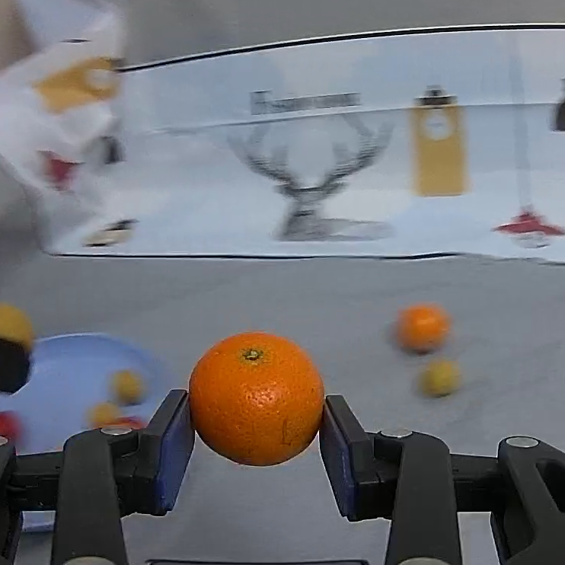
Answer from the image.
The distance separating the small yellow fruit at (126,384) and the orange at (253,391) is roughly 308 millimetres.
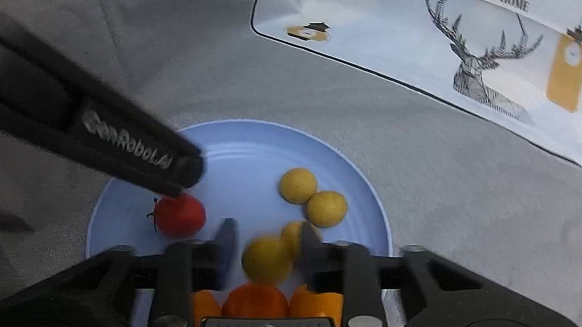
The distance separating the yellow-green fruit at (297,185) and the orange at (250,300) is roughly 93 millimetres.
